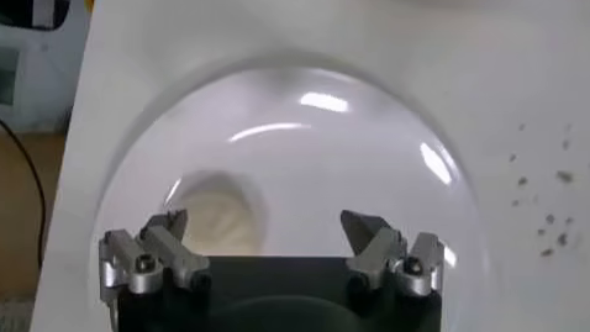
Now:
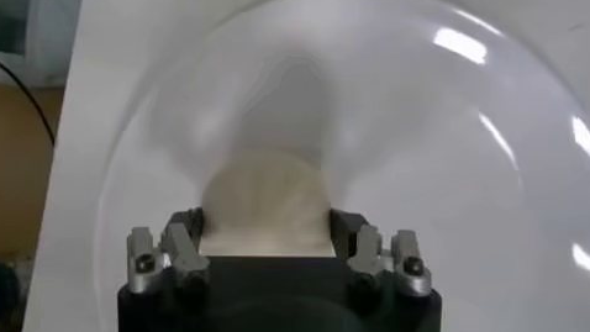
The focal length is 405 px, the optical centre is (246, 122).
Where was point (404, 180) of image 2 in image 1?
[328, 208]
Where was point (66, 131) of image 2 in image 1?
[66, 177]
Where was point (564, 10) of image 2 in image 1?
[442, 77]
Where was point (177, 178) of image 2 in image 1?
[153, 212]
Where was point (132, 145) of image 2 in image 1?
[119, 187]
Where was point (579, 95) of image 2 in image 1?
[457, 140]
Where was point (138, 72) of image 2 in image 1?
[123, 130]
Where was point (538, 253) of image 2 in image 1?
hidden
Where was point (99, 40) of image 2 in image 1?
[93, 106]
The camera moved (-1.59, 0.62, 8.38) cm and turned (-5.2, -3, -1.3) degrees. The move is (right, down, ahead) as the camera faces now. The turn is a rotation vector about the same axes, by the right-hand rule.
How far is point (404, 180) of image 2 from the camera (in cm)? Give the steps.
Same point in image 1: (328, 208)
Lens distortion: small
Without the rotation = (328, 208) rotated by (5.2, 3, 1.3) degrees = (347, 173)
Disparity in x = 347 - 404 = -57 px
Pixels from centre = 347 - 246 = 101 px
Depth = (focal length · move right - pixels from centre · move ahead) / disparity = (405 · (-1.59) - 101 · 8.38) / (-57) = (-643.95 - 846.38) / (-57) = -1490.33 / (-57) = 26.1 cm
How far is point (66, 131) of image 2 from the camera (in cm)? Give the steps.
Same point in image 1: (66, 177)
Lens distortion: small
Without the rotation = (66, 177) rotated by (5.2, 3, 1.3) degrees = (91, 135)
Disparity in x = 91 - 66 = 25 px
Pixels from centre = 91 - 246 = -155 px
Depth = (focal length · move right - pixels from centre · move ahead) / disparity = (405 · (-1.59) - (-155) · 8.38) / 25 = (-643.95 - (-1298.9)) / 25 = 654.95 / 25 = 26.2 cm
